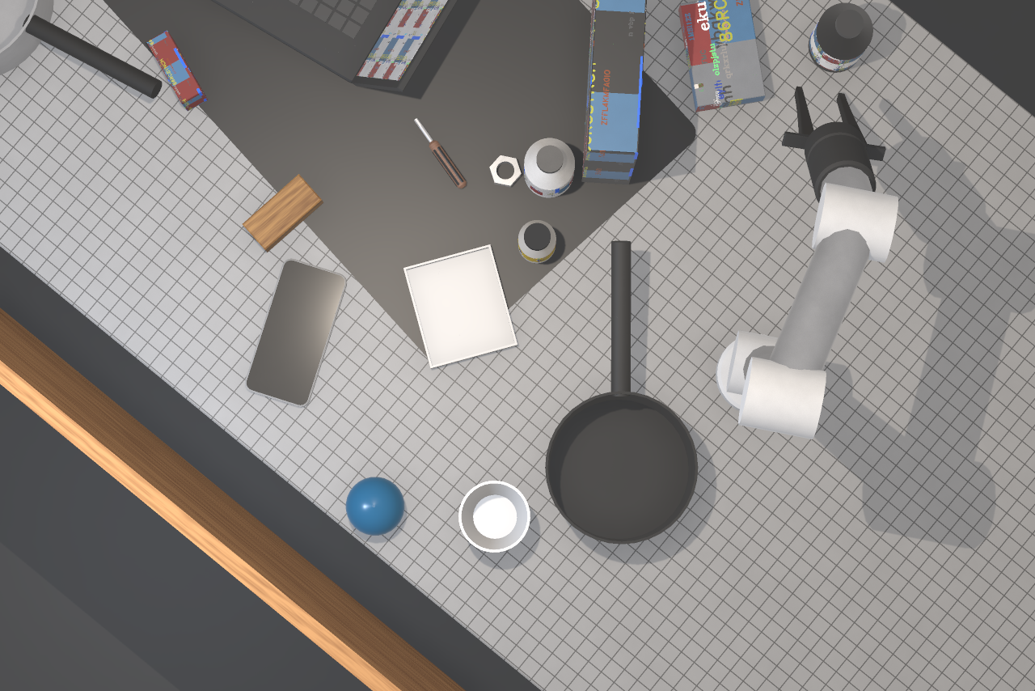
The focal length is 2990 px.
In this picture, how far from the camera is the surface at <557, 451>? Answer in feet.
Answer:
11.2 feet.
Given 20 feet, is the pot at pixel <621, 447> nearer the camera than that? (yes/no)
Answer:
Yes.
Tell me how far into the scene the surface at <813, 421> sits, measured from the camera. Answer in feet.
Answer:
9.6 feet.
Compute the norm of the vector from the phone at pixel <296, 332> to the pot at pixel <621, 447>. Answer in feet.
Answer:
1.3 feet.
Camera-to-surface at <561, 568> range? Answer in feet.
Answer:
11.2 feet.
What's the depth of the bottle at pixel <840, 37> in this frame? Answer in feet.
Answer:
10.9 feet.
